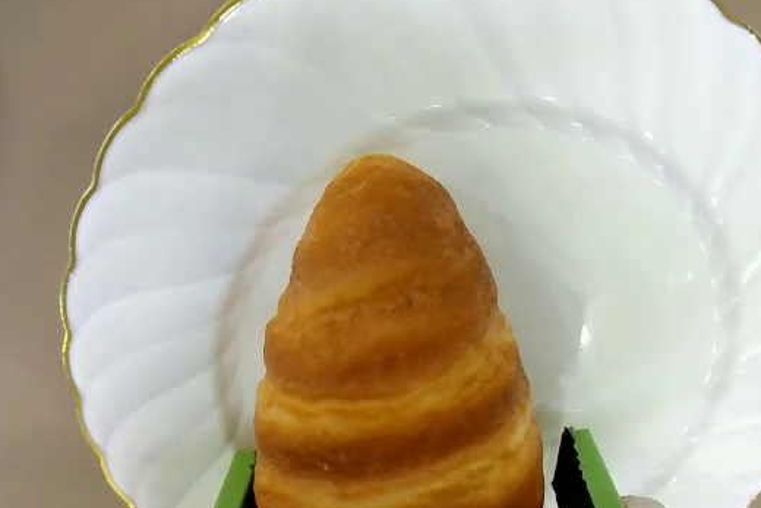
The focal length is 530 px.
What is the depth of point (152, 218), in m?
0.110
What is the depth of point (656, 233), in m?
0.117
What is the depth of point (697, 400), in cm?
13.9
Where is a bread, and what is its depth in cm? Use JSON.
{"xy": [392, 423], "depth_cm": 10.0}
